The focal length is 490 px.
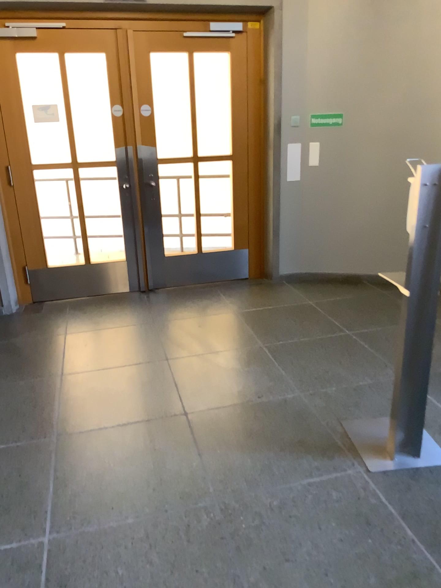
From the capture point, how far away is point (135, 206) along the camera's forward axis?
4410 millimetres

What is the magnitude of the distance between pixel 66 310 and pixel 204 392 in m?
1.86

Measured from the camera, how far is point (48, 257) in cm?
442

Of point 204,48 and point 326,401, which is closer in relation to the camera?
point 326,401

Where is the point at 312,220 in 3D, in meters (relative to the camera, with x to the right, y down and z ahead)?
(0.90, -0.65, 4.70)

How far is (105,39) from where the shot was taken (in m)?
3.94

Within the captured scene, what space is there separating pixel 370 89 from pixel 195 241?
2043 millimetres

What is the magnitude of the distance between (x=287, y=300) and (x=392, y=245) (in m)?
1.16

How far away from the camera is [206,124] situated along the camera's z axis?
4.36 metres

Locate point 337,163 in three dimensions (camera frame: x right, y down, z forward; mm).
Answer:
(1089, -1147, 4484)

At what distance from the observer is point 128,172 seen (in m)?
4.31

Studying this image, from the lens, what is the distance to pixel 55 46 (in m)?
3.87

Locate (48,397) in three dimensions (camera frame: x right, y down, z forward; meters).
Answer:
(-1.02, 0.65, 2.90)

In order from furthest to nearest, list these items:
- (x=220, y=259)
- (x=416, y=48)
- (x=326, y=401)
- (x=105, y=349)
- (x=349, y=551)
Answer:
(x=220, y=259) → (x=416, y=48) → (x=105, y=349) → (x=326, y=401) → (x=349, y=551)

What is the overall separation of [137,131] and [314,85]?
1.61 meters

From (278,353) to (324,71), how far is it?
2568 mm

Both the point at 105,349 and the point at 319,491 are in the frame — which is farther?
the point at 105,349

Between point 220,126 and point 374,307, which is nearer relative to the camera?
point 374,307

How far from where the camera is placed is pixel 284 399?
9.22ft

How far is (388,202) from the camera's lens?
4.55 meters

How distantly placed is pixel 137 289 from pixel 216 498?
2.78m

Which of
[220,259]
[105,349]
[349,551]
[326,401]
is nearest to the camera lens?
[349,551]

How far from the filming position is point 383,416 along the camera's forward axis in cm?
262
